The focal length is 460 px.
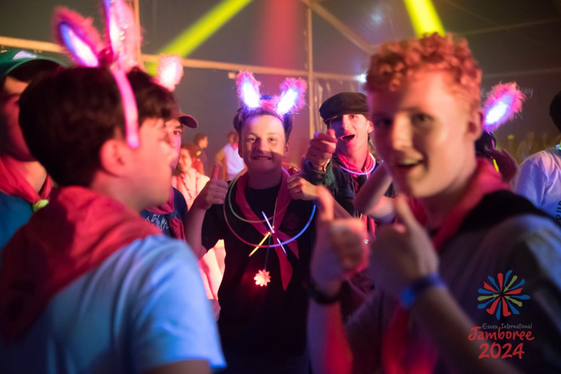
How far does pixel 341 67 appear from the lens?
9.68 metres

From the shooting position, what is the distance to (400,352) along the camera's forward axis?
3.59 ft

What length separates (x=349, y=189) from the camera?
108 inches

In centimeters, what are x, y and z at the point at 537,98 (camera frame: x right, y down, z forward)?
(477, -164, 859)

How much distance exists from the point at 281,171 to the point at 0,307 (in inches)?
68.5

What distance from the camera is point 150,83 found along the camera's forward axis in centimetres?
118

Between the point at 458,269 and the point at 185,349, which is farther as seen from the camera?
the point at 458,269

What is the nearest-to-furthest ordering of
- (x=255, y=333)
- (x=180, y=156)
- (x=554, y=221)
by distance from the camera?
(x=554, y=221), (x=255, y=333), (x=180, y=156)

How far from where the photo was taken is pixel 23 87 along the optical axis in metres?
1.79

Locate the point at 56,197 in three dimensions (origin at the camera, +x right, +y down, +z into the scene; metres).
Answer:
(-0.52, 0.02, 1.07)

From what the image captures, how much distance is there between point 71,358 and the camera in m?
0.90

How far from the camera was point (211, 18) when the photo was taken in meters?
7.77

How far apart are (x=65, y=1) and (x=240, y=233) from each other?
492cm

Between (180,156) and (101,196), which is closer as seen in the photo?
(101,196)

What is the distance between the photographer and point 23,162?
1.84 metres

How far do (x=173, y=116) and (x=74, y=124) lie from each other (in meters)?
0.26

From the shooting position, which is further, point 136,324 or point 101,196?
point 101,196

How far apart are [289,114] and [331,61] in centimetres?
718

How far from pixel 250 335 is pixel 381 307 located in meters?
1.14

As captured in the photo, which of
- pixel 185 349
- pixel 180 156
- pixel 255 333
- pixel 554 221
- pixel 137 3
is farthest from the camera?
pixel 137 3

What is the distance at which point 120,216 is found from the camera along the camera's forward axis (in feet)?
3.34

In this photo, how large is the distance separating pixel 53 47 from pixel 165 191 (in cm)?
540

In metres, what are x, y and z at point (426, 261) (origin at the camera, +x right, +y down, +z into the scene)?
(0.28, 0.14, 0.88)
